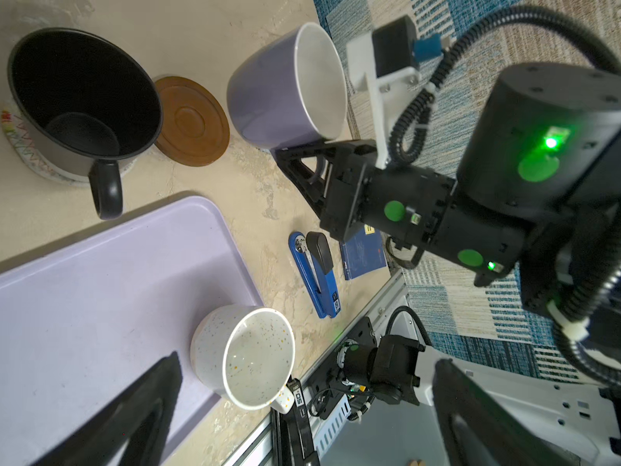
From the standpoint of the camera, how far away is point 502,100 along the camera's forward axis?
0.129 metres

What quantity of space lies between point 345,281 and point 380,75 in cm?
39.7

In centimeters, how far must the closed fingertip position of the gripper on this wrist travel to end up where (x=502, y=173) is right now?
13.7

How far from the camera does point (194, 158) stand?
327mm

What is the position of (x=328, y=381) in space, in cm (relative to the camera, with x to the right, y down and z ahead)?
(2.9, 23.2, 44.3)

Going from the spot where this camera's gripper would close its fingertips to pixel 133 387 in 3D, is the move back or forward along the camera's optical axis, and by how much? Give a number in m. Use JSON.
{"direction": "back", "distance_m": 0.021}

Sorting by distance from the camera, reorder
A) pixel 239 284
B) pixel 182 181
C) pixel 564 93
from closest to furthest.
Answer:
pixel 564 93 < pixel 182 181 < pixel 239 284

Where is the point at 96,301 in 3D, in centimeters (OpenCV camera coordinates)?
(-20.7, 6.1, 25.0)

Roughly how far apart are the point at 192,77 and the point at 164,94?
59 millimetres

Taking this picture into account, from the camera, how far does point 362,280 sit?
0.571 meters

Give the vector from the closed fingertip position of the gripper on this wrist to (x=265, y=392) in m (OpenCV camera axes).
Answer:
(-0.047, 0.108, 0.181)

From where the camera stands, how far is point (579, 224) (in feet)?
0.457

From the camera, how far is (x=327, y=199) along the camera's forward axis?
20.2cm

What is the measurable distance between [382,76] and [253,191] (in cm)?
25.8

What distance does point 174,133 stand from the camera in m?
0.315

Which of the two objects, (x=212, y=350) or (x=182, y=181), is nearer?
(x=212, y=350)

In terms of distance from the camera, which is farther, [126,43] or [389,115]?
[126,43]

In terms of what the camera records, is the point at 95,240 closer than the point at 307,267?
Yes

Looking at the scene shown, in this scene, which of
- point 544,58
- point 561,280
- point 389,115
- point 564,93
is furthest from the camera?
point 544,58

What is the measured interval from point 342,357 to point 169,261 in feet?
1.073

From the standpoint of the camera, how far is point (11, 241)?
217mm

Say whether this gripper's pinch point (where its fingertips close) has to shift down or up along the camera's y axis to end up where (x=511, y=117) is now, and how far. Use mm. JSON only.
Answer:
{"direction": "up", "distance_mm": 101}

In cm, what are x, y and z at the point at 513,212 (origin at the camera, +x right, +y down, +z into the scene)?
(11.4, -1.1, 14.7)

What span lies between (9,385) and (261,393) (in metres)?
0.203

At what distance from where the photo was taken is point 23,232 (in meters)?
0.222

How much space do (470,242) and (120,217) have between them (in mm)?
323

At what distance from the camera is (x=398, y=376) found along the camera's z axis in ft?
1.280
